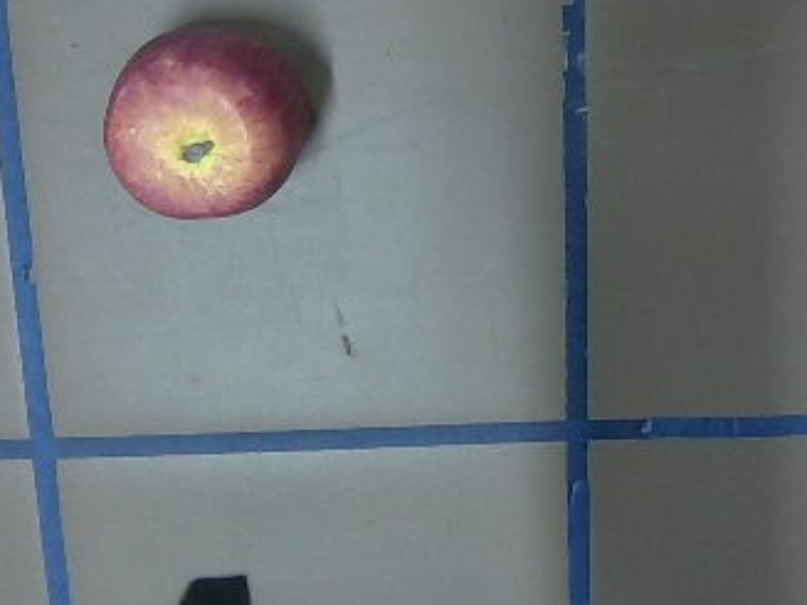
> If the right half of the photo were blacked out, could you still see the red speckled apple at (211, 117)?
Yes.
> Would the right arm have the shorter reach to the red speckled apple, if arms stood at the photo's left and right edges?
No.
